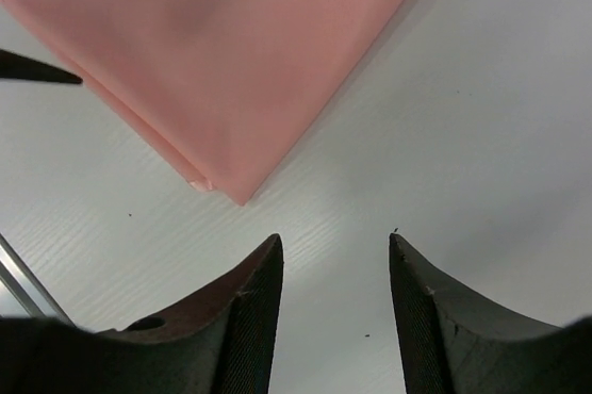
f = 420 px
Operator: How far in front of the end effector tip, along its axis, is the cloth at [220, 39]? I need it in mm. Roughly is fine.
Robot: about 166 millimeters
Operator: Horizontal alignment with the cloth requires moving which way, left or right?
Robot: left
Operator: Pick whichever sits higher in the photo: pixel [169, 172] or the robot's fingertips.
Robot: pixel [169, 172]
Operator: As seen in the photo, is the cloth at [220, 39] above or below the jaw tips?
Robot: above
